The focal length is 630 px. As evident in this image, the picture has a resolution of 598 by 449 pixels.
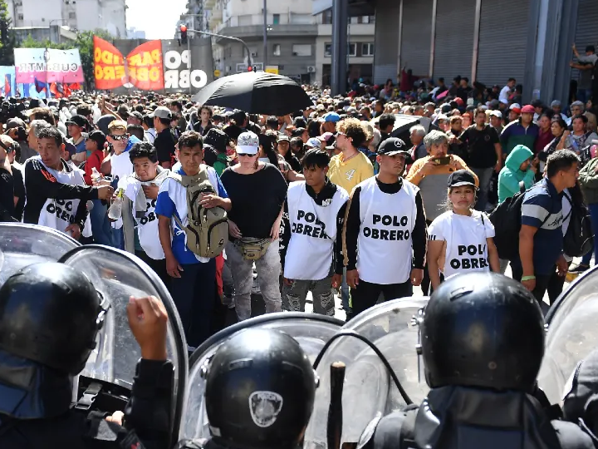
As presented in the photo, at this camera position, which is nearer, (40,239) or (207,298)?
(40,239)

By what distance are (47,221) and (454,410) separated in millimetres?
4571

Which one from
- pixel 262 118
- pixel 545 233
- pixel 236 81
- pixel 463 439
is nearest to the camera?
pixel 463 439

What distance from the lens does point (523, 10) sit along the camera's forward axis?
19.4 metres

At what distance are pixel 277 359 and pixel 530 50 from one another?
14.3 m

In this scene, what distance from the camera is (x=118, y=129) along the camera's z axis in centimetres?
683

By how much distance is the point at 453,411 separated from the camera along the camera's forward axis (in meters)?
1.61

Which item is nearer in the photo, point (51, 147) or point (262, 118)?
point (51, 147)

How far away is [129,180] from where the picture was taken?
5.28m

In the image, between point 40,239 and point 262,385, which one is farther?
point 40,239

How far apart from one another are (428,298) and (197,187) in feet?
10.2

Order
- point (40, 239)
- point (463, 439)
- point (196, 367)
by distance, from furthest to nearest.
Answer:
point (40, 239)
point (196, 367)
point (463, 439)

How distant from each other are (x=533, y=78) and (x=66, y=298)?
1393cm

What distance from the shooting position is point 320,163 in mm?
5020

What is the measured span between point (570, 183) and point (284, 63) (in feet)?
189

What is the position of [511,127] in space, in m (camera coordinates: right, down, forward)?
(3.29, -1.51, 10.33)

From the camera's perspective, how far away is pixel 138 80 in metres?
15.5

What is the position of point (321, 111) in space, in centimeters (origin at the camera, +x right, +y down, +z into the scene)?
(42, -219, 1233)

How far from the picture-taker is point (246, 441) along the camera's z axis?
1.58 metres

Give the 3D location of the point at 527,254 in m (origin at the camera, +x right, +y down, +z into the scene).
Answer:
(1.67, 0.22, 4.85)

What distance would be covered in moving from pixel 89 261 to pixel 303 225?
110 inches

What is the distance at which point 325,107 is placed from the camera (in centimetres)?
1335

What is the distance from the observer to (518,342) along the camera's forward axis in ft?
5.38
